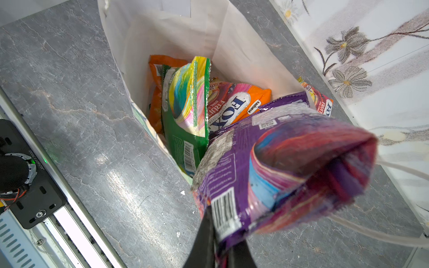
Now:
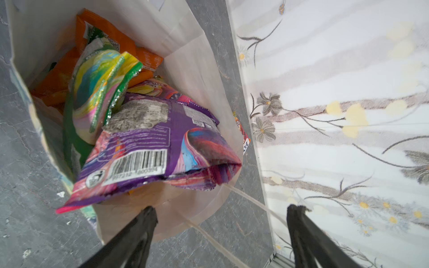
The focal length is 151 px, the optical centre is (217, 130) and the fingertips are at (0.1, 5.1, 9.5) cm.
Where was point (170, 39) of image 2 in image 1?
[208, 37]
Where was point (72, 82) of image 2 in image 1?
[167, 104]
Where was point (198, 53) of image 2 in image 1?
[232, 29]
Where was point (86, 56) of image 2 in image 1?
[168, 82]
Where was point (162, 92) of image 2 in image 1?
[219, 91]
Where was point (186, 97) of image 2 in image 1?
[240, 84]
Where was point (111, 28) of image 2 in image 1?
[169, 59]
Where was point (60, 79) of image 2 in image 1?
[156, 112]
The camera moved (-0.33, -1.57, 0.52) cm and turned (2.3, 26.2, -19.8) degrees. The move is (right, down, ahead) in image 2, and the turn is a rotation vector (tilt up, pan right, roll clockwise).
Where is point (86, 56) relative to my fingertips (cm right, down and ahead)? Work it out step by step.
In image 1: (168, 82)
Lens distortion: small, but non-square pixels can throw off triangulation
Depth ≈ 14.6 cm
Right of the camera ≈ -12.8 cm
Down from the camera ≈ -6.6 cm
Offset = (right, down, depth) − fingertips = (-12.8, -6.6, 14.6) − (0.1, 5.1, 9.5) = (-12.9, -11.7, 5.1) cm
Would the fingertips close on that exact spot? no
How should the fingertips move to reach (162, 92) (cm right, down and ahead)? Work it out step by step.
In image 1: (219, 91)
Lens distortion: small
With the camera's turn undone = (219, 91) rotated by (-2.3, -26.2, 19.8) degrees = (161, 85)
Parallax in y = 85 − 92 = -7 px, too small to triangulate
Depth ≈ 22.4 cm
Right of the camera ≈ -8.2 cm
Down from the camera ≈ -5.2 cm
Offset = (right, down, depth) − fingertips = (-8.2, -5.2, 22.4) − (0.1, 5.1, 9.5) = (-8.3, -10.3, 12.9) cm
Would the fingertips close on that exact spot? no
